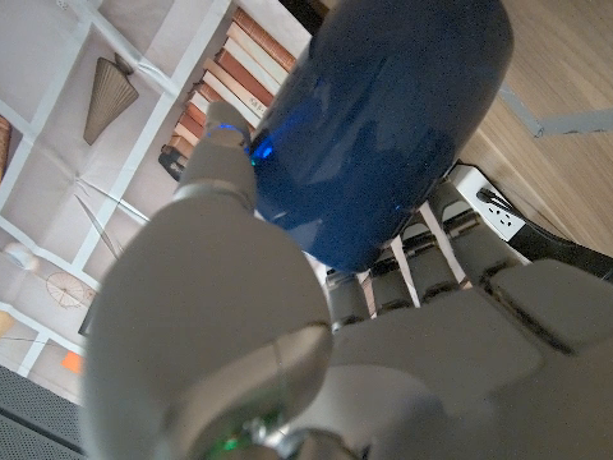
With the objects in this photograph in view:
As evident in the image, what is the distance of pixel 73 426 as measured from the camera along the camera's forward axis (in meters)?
1.134

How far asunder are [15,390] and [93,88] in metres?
1.178

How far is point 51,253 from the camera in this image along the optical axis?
56.0 centimetres

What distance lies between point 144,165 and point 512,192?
591 mm

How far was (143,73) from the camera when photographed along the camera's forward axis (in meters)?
0.467

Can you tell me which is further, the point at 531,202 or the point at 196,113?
the point at 196,113

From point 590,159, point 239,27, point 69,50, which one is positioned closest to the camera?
point 590,159

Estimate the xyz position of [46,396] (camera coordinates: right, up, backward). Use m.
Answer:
(-0.912, -0.551, -1.124)

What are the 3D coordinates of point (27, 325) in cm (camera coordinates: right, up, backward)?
(-51.3, -16.6, -60.0)

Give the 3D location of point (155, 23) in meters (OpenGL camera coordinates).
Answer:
(-0.210, 0.269, -0.452)

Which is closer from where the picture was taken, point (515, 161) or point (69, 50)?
point (515, 161)

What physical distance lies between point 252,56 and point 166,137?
0.178m

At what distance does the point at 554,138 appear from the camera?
0.759 feet

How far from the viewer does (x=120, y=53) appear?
471 millimetres

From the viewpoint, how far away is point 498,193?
1.445 ft

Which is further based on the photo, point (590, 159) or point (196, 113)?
point (196, 113)

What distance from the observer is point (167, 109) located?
479 millimetres

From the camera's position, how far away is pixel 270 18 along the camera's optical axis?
1.411 feet

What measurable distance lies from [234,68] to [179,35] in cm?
8.2

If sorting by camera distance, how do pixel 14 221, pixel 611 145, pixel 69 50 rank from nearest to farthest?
pixel 611 145
pixel 69 50
pixel 14 221

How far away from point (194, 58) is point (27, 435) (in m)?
1.375

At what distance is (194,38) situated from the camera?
1.475ft

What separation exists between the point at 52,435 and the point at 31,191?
3.498ft
